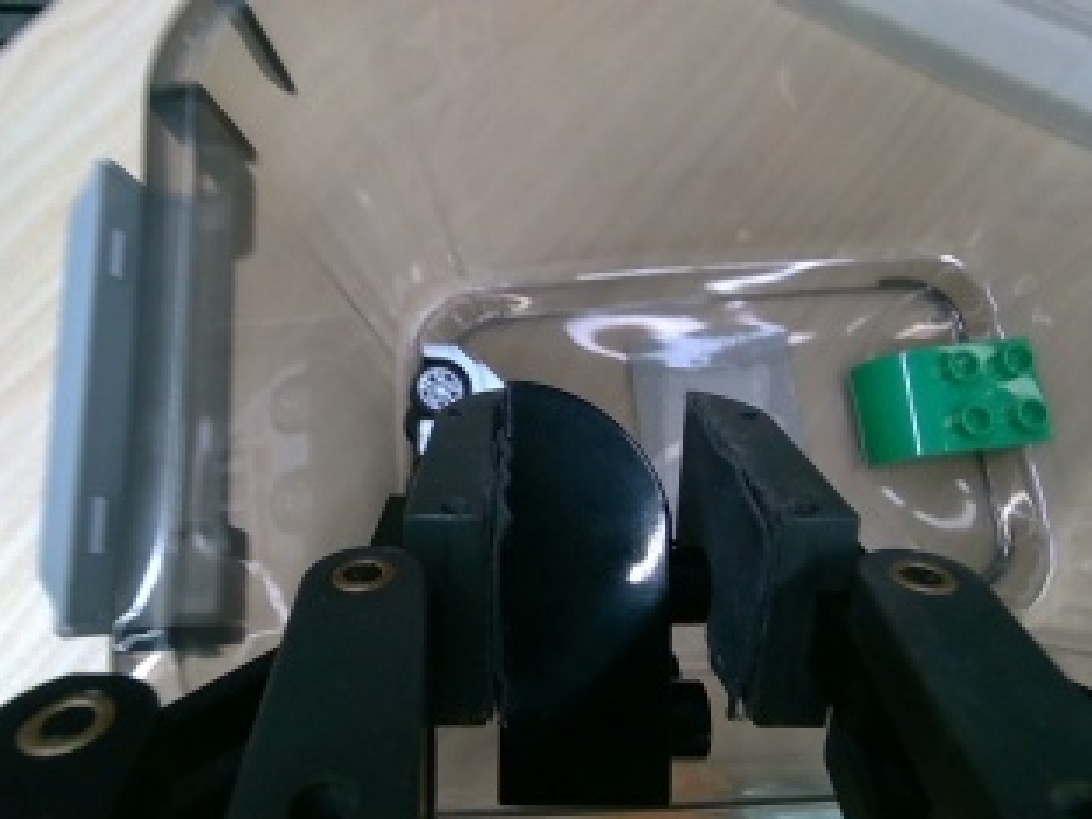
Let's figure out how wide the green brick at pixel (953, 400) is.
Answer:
31 mm
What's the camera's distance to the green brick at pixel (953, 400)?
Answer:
221 mm
